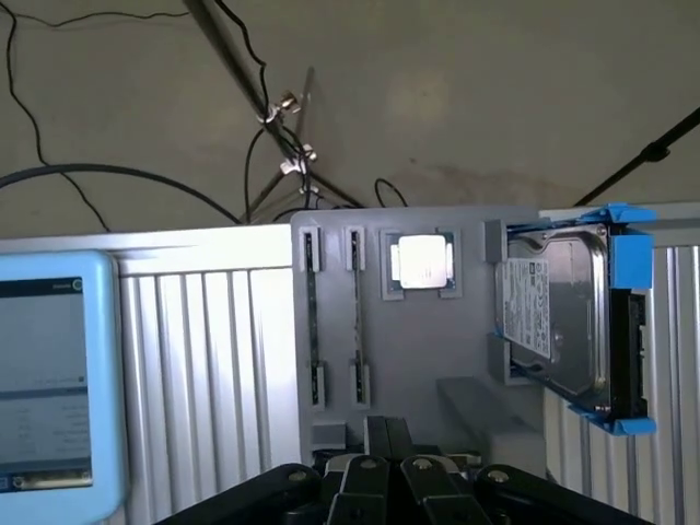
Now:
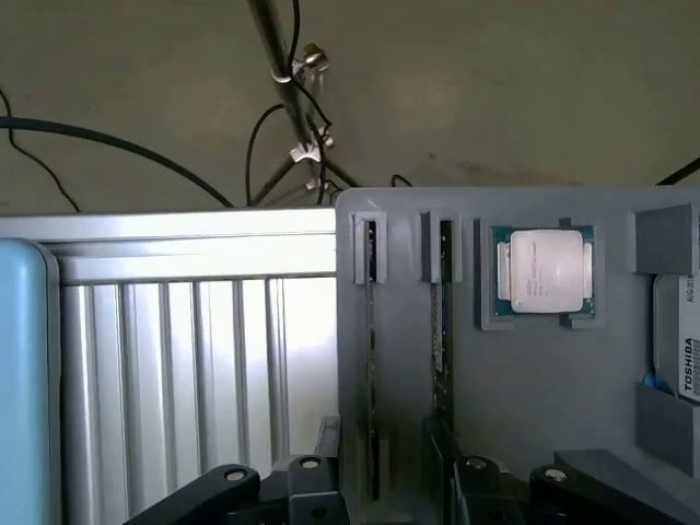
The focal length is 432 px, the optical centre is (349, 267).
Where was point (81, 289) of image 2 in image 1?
[131, 280]
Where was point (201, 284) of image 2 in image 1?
[207, 275]
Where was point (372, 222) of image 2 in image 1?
[308, 233]
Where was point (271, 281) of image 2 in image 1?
[251, 272]
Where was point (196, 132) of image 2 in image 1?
[200, 145]
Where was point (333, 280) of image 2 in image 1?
[290, 270]
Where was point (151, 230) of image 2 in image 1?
[174, 241]
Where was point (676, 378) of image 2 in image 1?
[503, 327]
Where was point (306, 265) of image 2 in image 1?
[273, 261]
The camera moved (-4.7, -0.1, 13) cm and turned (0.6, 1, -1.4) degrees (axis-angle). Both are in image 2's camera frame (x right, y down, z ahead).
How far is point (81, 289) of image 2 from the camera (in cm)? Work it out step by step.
In image 1: (131, 280)
Lens distortion: small
With the camera's turn undone = (131, 280) rotated by (-0.6, -1, 1.4) degrees = (121, 279)
Shift in x = 121 − 81 = 40 px
Pixels from centre = 121 − 349 = -228 px
Depth = (focal length × move right − pixels from centre × move ahead) / shift = (432 × (-4.7) − (-228) × 13) / 40 = (-2030.4 − (-2964)) / 40 = 933.6 / 40 = 23.3 cm
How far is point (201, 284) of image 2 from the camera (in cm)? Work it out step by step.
In image 1: (207, 275)
Lens distortion: small
With the camera's turn undone = (207, 275) rotated by (-0.6, -1, 1.4) degrees = (198, 276)
Shift in y = 276 − 284 = -8 px, too small to triangulate
Depth by eye ≈ 23.4 cm
